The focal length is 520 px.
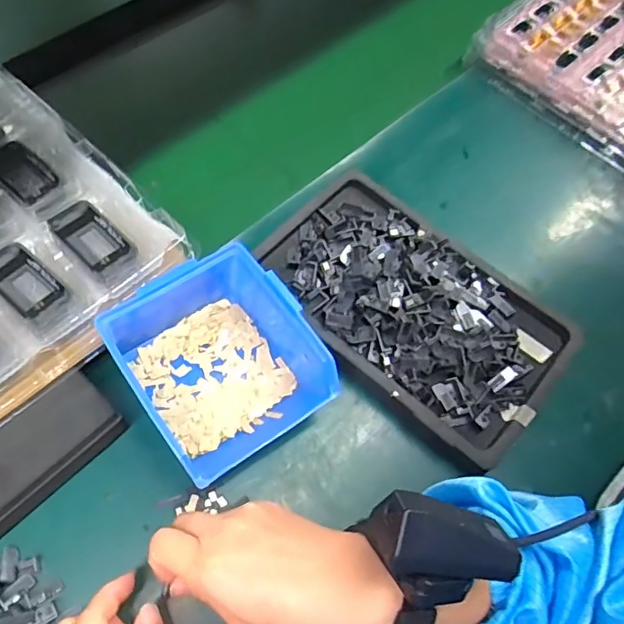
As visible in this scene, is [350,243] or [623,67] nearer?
[350,243]

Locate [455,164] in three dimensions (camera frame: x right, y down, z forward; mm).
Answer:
(135, -141, 545)

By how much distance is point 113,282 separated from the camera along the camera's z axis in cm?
36.2

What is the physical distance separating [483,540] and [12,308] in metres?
0.321

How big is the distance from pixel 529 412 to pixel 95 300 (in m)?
0.327

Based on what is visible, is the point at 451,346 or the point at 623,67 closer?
the point at 451,346

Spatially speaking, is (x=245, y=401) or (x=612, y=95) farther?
(x=612, y=95)

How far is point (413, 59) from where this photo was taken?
48.61 inches

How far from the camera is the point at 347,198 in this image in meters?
0.483

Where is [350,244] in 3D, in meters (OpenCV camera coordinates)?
(0.029, -0.054, 0.448)

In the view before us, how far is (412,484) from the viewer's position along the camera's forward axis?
0.384 metres

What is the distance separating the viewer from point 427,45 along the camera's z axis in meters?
1.197

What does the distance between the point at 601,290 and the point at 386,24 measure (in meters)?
0.950

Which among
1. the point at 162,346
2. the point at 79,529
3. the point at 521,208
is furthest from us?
the point at 521,208

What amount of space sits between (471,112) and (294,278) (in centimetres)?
28.8

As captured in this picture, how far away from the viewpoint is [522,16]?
2.043ft

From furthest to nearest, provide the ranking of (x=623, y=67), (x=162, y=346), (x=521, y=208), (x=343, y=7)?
(x=343, y=7)
(x=623, y=67)
(x=521, y=208)
(x=162, y=346)

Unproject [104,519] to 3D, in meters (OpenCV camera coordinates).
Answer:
(-0.144, 0.144, 0.336)

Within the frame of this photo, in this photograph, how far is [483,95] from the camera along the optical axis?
0.603 metres

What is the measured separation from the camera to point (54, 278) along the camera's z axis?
357 mm

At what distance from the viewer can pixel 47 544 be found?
0.320 m

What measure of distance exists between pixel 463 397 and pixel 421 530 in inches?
7.04

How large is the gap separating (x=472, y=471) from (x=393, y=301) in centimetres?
13.9
